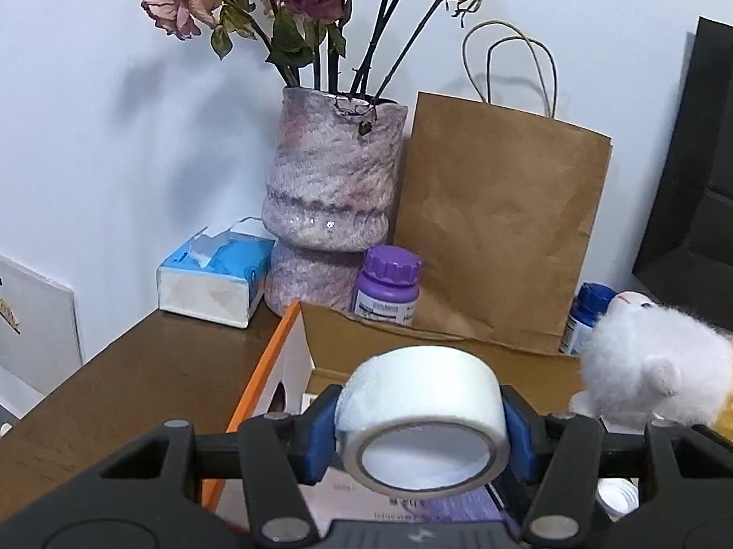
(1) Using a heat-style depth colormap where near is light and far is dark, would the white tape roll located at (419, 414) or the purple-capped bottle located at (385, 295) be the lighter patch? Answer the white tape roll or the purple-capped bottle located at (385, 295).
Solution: The white tape roll.
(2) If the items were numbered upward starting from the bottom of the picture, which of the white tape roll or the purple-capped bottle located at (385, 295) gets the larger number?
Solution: The purple-capped bottle.
